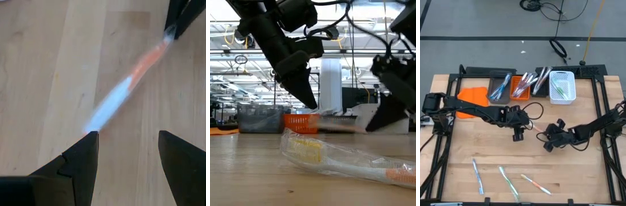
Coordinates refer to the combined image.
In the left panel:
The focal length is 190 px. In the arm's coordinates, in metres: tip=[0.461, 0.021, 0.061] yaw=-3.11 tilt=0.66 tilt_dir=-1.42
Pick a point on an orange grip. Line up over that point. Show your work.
Orange grip: at (146, 62)
Where the gripper would land: (127, 146)
Error right in the picture: about 0.021 m
Error up in the picture: about 0.081 m
Picture right, in the arm's axes = (cos(yaw), sin(yaw)) = (cos(-3.11), sin(-3.11)) = (-1.000, -0.032)
Picture up, in the arm's axes = (-sin(yaw), cos(yaw)) = (0.032, -1.000)
Move = error right * picture right + error up * picture up = 0.021 * (-1.000, -0.032) + 0.081 * (0.032, -1.000) = (-0.018, -0.082) m
Target = tip + move = (0.461, 0.021) + (-0.018, -0.082) = (0.443, -0.061) m
Distance to move = sqrt((-0.018)^2 + (-0.082)^2) = 0.084 m
Lined up before the move (within 0.02 m)? 0.084 >= 0.02, so no
